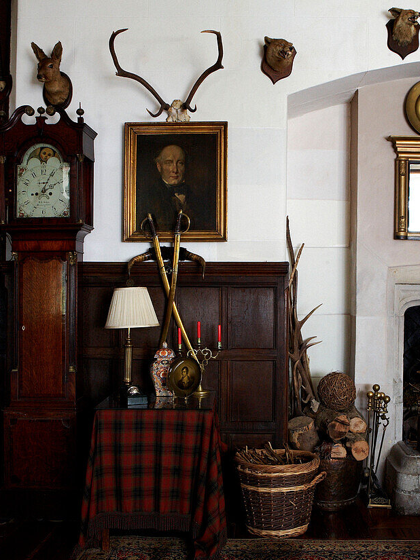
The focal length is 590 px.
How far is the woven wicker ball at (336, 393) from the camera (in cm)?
384.6
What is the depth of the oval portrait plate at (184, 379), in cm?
329.5
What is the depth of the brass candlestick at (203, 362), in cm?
355.9
